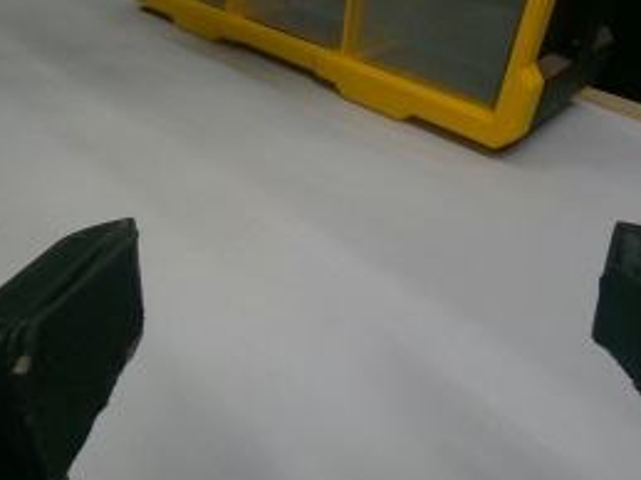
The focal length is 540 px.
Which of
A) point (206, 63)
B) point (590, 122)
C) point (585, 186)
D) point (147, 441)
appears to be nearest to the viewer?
point (147, 441)

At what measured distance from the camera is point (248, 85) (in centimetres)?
37.9

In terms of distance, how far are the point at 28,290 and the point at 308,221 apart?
7.47 inches

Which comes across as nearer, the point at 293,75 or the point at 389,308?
the point at 389,308

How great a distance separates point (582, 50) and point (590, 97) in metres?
0.092

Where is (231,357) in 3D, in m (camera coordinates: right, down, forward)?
(-0.031, 0.041, 0.190)

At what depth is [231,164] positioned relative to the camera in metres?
0.292

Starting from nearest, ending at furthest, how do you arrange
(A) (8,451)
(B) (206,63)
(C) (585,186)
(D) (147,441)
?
(A) (8,451) < (D) (147,441) < (C) (585,186) < (B) (206,63)

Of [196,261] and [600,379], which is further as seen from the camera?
[196,261]

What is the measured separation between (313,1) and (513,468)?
324mm

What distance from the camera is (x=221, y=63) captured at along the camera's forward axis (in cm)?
40.8

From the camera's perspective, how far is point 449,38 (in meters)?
0.316

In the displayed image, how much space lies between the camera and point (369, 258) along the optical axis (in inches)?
9.41

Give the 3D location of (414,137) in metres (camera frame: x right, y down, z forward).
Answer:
(0.059, -0.065, 0.338)

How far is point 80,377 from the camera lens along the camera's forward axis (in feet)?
0.247

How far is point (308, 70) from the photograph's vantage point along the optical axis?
16.20 inches

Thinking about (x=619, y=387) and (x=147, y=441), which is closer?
(x=147, y=441)

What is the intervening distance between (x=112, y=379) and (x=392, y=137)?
10.84 inches

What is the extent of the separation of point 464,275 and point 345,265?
0.170 feet

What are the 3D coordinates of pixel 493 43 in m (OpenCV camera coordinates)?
(0.098, -0.111, 0.300)

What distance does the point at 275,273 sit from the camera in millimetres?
227

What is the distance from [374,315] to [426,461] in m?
0.061

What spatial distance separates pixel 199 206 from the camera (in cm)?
25.9
